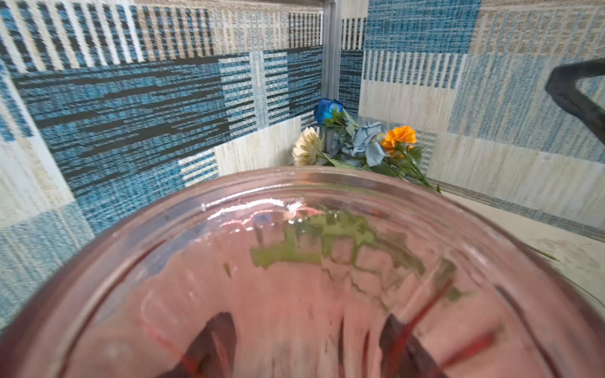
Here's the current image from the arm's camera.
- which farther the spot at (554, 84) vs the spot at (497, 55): the spot at (497, 55)
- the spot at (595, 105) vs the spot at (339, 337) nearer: the spot at (339, 337)
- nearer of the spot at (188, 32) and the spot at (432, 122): the spot at (188, 32)
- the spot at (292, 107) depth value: 601 mm
